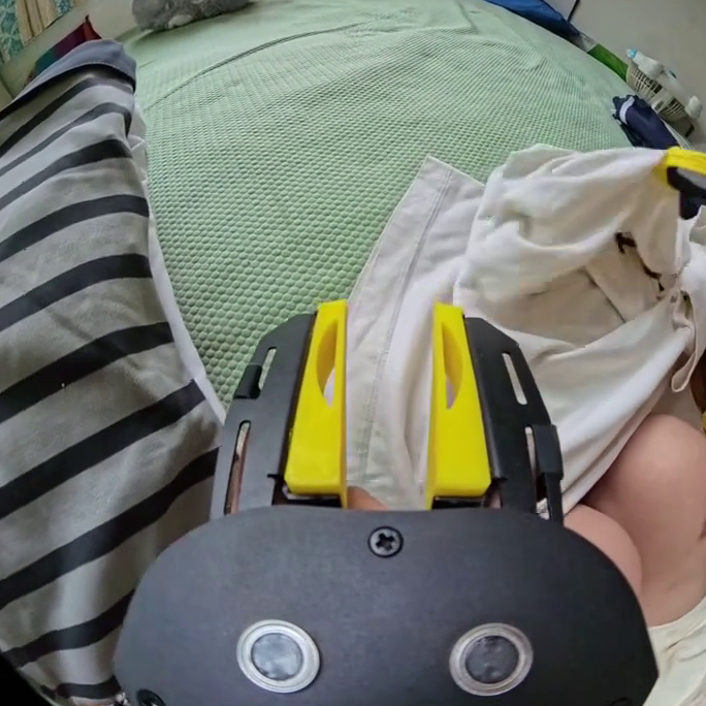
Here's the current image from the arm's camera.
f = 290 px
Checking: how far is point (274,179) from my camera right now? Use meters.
0.207 m
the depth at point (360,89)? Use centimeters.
23.8 cm
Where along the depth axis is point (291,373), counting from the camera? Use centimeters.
9.1 cm
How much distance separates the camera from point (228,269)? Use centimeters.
19.1 cm
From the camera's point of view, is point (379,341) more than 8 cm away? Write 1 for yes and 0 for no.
1
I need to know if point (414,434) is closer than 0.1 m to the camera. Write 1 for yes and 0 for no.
0
